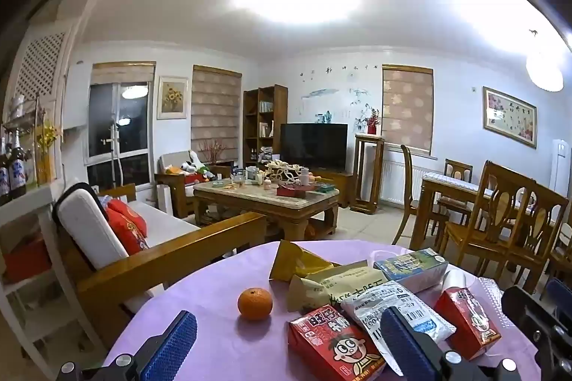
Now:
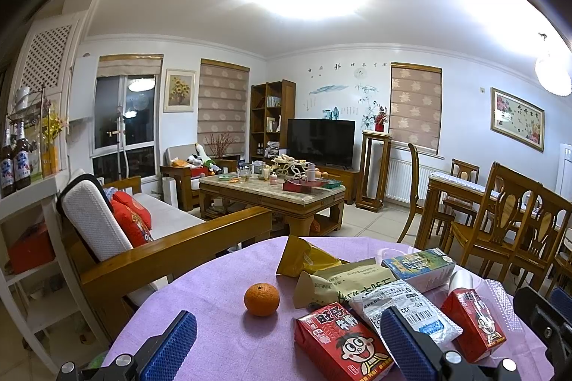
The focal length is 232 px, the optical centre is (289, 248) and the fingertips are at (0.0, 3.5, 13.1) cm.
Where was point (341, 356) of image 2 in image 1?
[333, 357]
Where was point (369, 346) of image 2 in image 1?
[361, 347]
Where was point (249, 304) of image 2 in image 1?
[243, 309]
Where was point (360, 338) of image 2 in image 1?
[352, 339]
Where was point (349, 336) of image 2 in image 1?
[340, 338]
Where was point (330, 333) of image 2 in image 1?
[322, 335]
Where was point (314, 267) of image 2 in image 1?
[306, 271]
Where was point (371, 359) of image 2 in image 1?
[363, 359]
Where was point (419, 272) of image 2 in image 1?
[411, 273]
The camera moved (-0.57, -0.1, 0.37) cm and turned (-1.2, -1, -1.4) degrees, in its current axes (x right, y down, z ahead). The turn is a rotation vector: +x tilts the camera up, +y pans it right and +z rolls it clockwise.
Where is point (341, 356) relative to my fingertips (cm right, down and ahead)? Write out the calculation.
Match in image 1: (333, 357)
Lens distortion: too large to triangulate
Depth ≈ 16.4 cm
Right of the camera ≈ 4.1 cm
Down from the camera ≈ 8.4 cm
Offset = (right, down, depth) - fingertips = (4.1, 8.4, 16.4) - (0.0, 3.5, 13.1) = (4.1, 4.9, 3.3) cm
Is that point where the fingertips would close? no
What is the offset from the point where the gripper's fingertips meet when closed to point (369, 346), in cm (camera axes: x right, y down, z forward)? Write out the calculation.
Match in image 1: (361, 347)
Lens distortion: too large to triangulate
Depth ≈ 17.1 cm
Right of the camera ≈ 6.7 cm
Down from the camera ≈ 8.1 cm
Offset = (right, down, depth) - fingertips = (6.7, 8.1, 17.1) - (0.0, 3.5, 13.1) = (6.7, 4.6, 4.0) cm
Is that point where the fingertips would close? no
